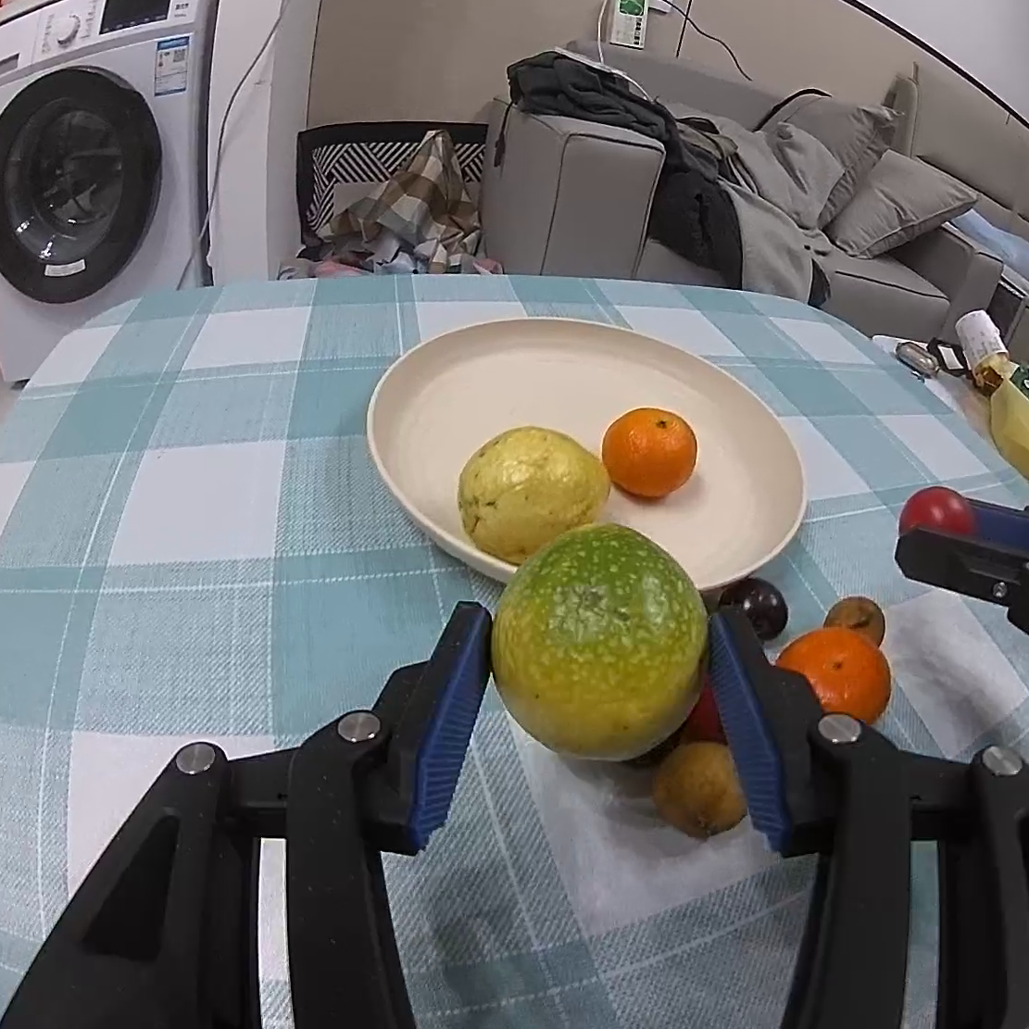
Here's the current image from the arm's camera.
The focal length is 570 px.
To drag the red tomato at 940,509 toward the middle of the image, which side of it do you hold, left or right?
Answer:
left
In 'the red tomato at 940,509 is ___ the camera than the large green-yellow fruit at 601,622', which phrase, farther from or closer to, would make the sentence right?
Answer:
farther from
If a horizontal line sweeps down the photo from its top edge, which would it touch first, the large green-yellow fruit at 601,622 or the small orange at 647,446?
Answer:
the small orange
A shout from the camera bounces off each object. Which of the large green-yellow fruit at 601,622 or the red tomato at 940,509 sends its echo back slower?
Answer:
the red tomato
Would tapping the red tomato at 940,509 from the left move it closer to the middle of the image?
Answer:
no
